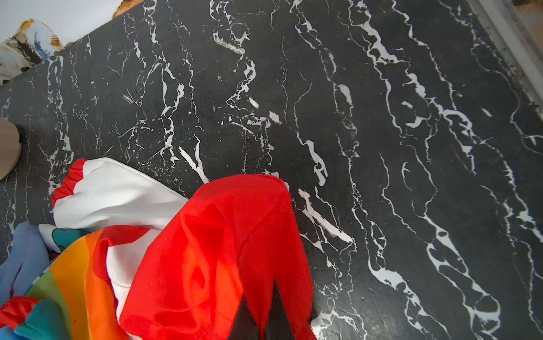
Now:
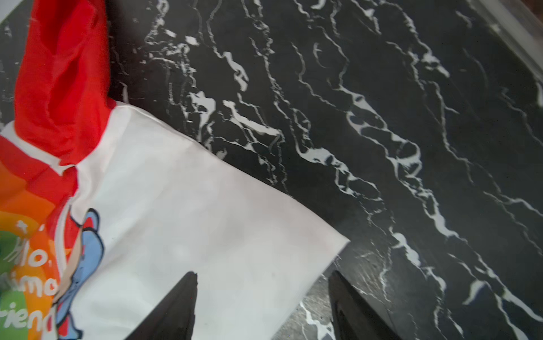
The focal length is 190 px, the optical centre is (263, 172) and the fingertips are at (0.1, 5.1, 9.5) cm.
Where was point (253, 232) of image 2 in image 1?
out of view
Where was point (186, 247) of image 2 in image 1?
out of view
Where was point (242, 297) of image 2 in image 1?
out of view
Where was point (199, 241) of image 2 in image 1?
out of view
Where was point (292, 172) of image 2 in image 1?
[359, 286]
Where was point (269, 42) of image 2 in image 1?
[355, 145]
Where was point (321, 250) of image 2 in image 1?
out of view
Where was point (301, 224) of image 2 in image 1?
out of view
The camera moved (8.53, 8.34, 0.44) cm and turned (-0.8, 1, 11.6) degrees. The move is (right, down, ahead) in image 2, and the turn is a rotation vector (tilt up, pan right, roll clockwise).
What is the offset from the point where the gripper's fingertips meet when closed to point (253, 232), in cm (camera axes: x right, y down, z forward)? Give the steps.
Same point in image 1: out of view, so can't triangulate
Depth ≈ 16.0 cm
Right of the camera ≈ -0.8 cm
Down from the camera ≈ 4.7 cm
From the fingertips = (right, down, depth) − fingertips = (-0.8, 4.7, 16.0) − (0.1, 5.1, 9.5) = (-0.9, -0.4, 6.5) cm
Between the fingers? no
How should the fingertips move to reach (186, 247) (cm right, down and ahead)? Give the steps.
Same point in image 1: out of view, so can't triangulate
Depth ≈ 16.3 cm
Right of the camera ≈ -6.6 cm
Down from the camera ≈ 6.0 cm
From the fingertips = (right, down, depth) − fingertips = (-6.6, 6.0, 16.3) − (0.1, 5.1, 9.5) = (-6.7, 0.9, 6.8) cm
Between the fingers? no
